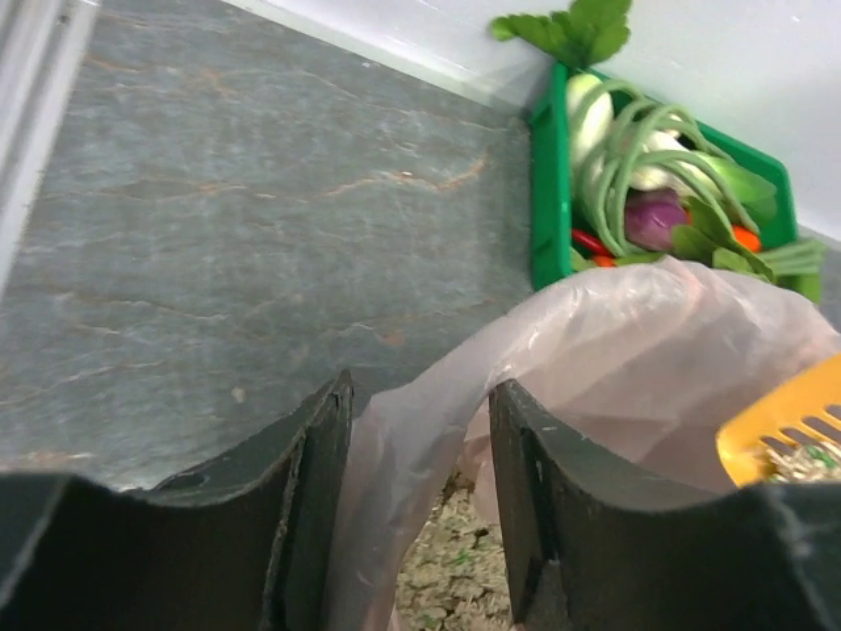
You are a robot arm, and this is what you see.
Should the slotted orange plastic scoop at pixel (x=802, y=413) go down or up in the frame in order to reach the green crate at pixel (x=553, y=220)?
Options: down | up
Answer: up
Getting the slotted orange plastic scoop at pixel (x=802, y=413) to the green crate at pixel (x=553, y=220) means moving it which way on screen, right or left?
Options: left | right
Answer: left
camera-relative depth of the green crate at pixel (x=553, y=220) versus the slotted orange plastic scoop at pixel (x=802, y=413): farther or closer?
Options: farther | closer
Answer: farther
